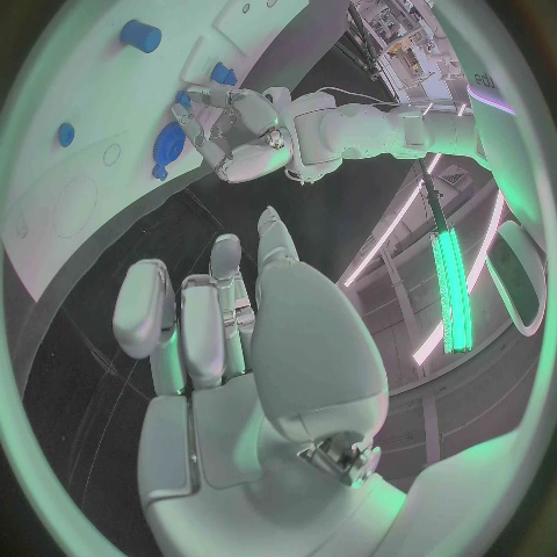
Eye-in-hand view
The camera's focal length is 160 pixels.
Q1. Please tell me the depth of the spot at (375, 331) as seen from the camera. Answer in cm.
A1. Estimated at 218.5 centimeters.

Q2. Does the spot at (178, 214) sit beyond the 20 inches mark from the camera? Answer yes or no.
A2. yes

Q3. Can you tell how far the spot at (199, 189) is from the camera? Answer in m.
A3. Approximately 0.685 meters.

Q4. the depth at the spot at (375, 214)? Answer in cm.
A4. 100.6 centimeters from the camera.

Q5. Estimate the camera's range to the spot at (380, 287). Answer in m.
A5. Its depth is about 2.449 meters.

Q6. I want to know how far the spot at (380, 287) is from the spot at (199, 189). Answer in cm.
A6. They're about 292.7 centimeters apart.

